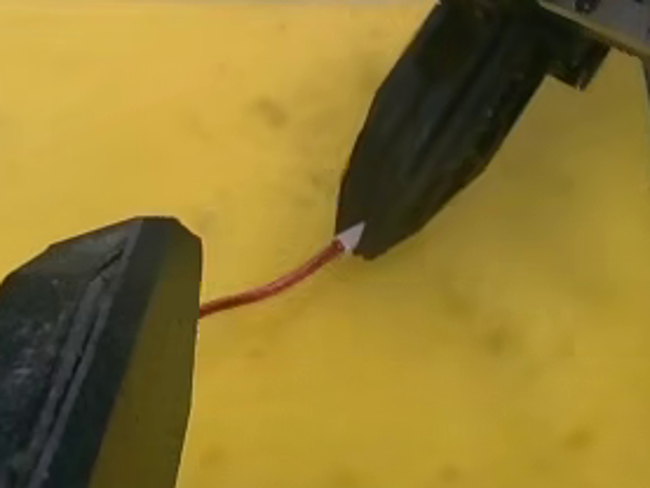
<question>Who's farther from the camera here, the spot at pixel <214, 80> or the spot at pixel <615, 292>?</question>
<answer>The spot at pixel <214, 80>.</answer>
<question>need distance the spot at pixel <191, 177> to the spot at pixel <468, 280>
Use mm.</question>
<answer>99 mm.</answer>
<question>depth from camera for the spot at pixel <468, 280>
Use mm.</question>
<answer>254 mm.</answer>
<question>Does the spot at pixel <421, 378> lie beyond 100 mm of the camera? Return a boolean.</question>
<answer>True</answer>
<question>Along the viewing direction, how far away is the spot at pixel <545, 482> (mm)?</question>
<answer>205 mm.</answer>
